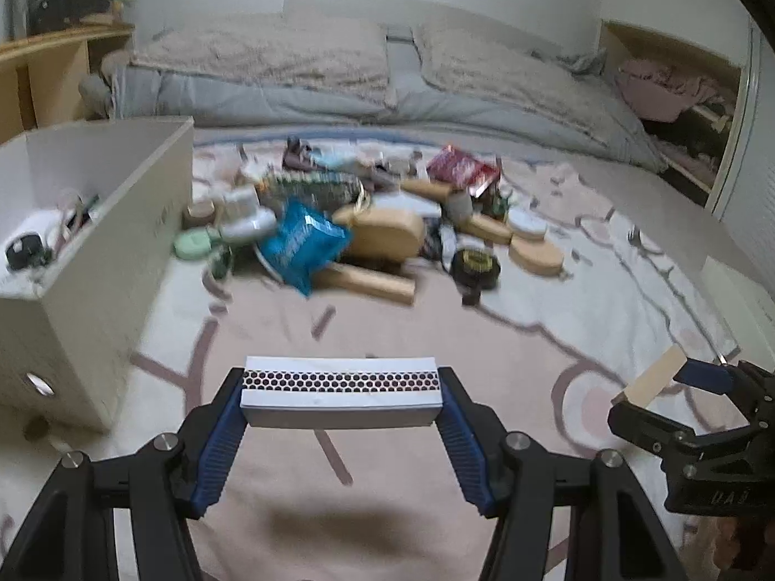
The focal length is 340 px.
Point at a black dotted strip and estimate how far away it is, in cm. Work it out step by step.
Location: (341, 381)
Opposite edges: (242, 380), (438, 382)
Size in pixels = √((438 - 242)² + (382 - 380)²) = 196 px
True size ≈ 6.3 cm
Depth = focal length · true size / size in pixels = 340 · 6.3 / 196 = 10.9 cm
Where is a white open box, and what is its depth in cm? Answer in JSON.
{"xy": [64, 263], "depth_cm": 11.7}
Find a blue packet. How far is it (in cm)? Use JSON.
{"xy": [303, 246], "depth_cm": 27.1}
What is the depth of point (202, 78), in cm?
65.1
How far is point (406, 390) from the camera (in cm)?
10.3
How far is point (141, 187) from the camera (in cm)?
20.4
